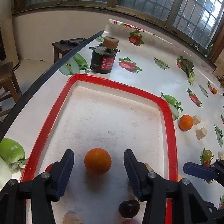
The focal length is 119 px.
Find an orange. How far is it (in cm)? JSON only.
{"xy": [98, 161], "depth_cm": 13.4}
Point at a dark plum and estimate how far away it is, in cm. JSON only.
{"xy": [129, 208], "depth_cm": 11.4}
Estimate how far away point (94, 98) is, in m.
0.23
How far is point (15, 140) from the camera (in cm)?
14.5
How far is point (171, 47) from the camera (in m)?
0.42
